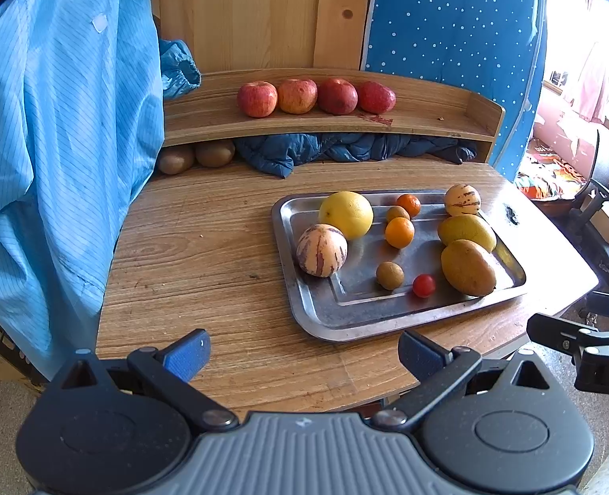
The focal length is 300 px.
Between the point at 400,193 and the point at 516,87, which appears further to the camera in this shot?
the point at 516,87

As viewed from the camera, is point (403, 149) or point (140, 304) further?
point (403, 149)

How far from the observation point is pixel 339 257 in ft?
0.91

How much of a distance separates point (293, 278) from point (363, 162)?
0.29m

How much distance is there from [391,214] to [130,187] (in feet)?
1.13

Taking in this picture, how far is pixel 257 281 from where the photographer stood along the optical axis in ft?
0.95

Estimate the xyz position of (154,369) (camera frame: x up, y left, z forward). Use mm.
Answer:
(-37, 46, 76)

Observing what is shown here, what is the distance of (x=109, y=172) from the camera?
277 mm

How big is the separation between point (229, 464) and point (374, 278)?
273 millimetres

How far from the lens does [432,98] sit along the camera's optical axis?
531mm

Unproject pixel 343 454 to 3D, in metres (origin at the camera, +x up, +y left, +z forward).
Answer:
(-0.041, -0.008, 0.047)

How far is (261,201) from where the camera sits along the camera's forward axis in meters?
0.38

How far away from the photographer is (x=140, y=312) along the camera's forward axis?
247 mm

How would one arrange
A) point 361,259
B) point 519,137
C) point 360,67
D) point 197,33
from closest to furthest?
point 361,259, point 197,33, point 360,67, point 519,137

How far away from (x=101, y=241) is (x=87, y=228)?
0.03m

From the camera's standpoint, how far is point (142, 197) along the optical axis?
37.8cm

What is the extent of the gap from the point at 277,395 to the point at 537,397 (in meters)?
0.19

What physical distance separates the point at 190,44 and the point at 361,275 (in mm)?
454

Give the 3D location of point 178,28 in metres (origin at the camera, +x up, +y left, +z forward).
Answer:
(0.364, 0.207, 0.353)

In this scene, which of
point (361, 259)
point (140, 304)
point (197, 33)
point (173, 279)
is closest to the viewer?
point (140, 304)

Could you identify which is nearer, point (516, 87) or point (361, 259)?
point (361, 259)

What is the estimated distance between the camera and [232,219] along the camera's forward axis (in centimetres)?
35.5

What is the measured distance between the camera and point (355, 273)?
1.003 feet
